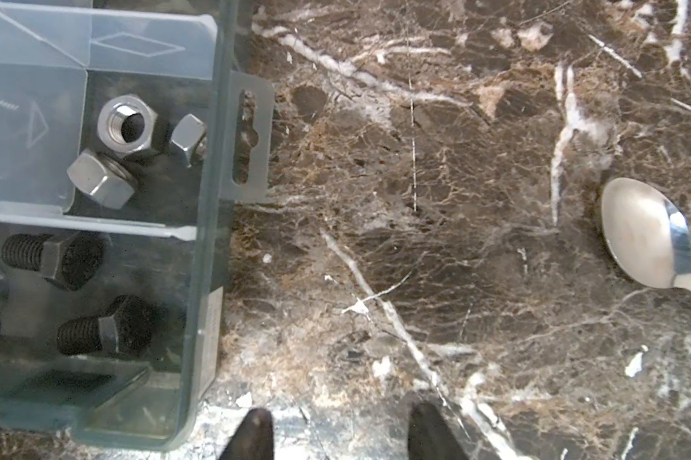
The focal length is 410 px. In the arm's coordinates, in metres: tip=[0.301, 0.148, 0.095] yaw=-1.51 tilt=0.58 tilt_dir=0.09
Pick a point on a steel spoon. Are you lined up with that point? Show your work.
Steel spoon: pixel (647, 235)
Where the gripper would land: (341, 342)
Gap right in the picture: about 0.130 m
Gap up in the picture: about 0.043 m
Picture right, in the arm's axes = (cos(yaw), sin(yaw)) = (cos(-1.51), sin(-1.51)) = (0.061, -0.998)
Picture up, in the arm's axes = (-sin(yaw), cos(yaw)) = (0.998, 0.061)
Move = gap right * picture right + gap up * picture up = 0.130 * (0.061, -0.998) + 0.043 * (0.998, 0.061) = (0.051, -0.127) m
Target = tip + move = (0.301, 0.148) + (0.051, -0.127) = (0.352, 0.021) m
Distance to move = sqrt(0.051^2 + (-0.127)^2) = 0.137 m
Lined up (within 0.02 m)? 0.137 >= 0.02, so no
